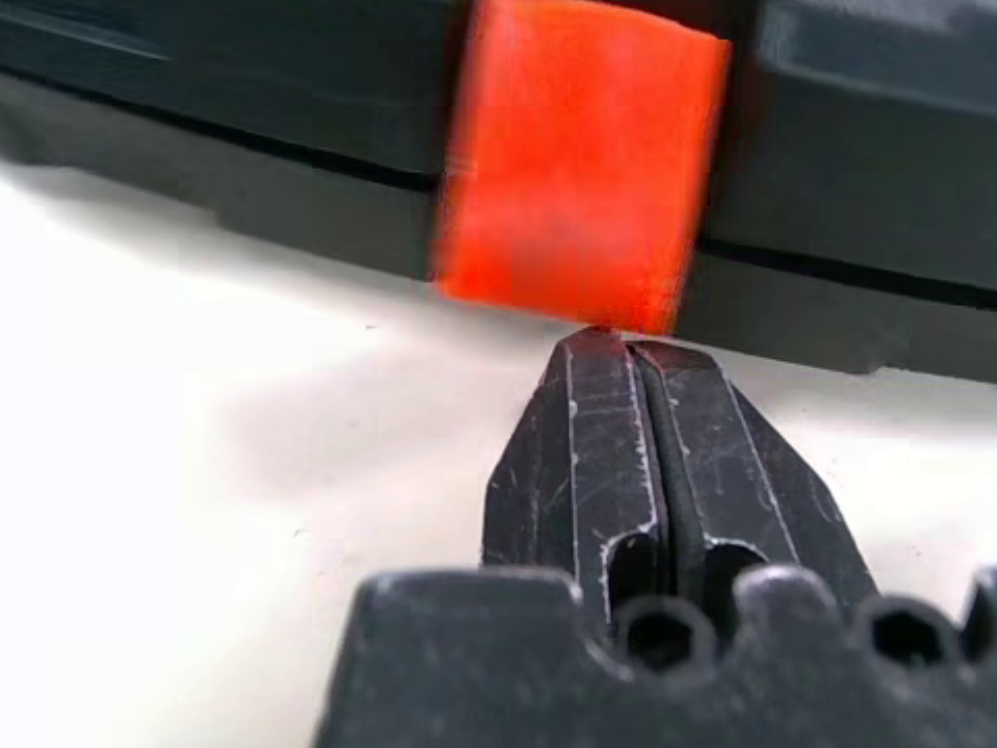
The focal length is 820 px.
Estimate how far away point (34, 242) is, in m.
0.13
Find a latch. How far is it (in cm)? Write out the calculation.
Position in the image: (582, 165)
Opposite edges: (548, 317), (606, 2)
Apparent span = √((606 - 548)² + (317 - 2)²) = 320 px
True span ≈ 3.7 cm
Depth = focal length × true span / apparent span = 820 × 3.7 / 320 = 9.5 cm
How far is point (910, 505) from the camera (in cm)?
11.8
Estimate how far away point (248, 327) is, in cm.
12.6
